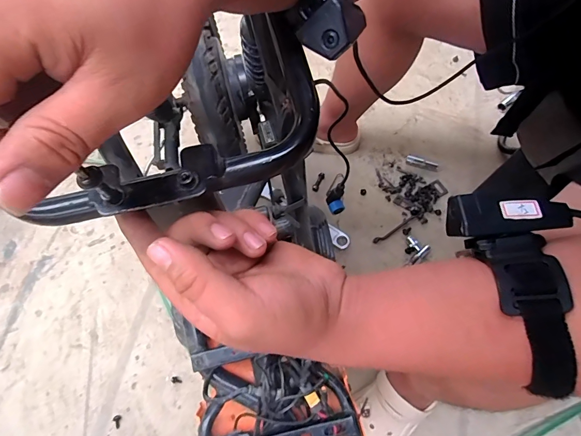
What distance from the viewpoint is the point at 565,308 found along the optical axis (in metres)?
0.198

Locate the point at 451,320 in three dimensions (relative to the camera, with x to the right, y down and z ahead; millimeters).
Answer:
(92, 59, 203)

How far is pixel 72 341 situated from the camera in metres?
0.790

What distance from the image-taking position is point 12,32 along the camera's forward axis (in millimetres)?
116

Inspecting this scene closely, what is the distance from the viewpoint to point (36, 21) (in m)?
0.116

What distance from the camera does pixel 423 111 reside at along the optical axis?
958 mm

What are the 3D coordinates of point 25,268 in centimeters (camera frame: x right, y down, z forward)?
(-64.3, 12.2, 86.2)

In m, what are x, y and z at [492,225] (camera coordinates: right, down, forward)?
(0.131, 0.005, 0.231)

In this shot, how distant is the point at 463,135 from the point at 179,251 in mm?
920

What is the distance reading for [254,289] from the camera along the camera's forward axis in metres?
0.190

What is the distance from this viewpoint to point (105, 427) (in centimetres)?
72.2

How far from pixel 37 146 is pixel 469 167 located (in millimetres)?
917

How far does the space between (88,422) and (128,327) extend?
7.57 inches

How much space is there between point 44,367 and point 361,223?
772 millimetres

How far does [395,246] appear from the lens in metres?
0.817

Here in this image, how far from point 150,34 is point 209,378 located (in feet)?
1.542

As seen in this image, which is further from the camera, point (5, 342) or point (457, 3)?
point (5, 342)

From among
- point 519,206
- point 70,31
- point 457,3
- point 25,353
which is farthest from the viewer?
point 25,353

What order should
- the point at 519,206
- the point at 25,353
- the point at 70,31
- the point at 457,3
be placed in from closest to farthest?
the point at 70,31, the point at 519,206, the point at 457,3, the point at 25,353

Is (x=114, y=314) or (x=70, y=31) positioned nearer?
(x=70, y=31)

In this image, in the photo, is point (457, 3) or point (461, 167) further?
point (461, 167)

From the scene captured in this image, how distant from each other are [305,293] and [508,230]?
13.9 centimetres

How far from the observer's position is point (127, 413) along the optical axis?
728 millimetres
